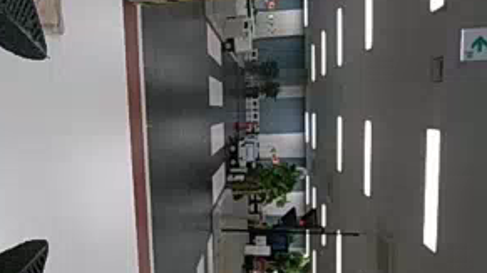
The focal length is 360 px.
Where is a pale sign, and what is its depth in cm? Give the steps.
Location: (479, 37)
Edge pixels: (480, 27), (480, 61)
Span in pixels = 61 - 27 = 34 px
Physical span ~ 23.7 cm
Depth = focal length * physical span / span in pixels = 360 * 23.7 / 34 = 250.9 cm
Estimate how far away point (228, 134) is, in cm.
998.3
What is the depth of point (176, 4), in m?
4.48
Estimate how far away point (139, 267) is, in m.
3.03
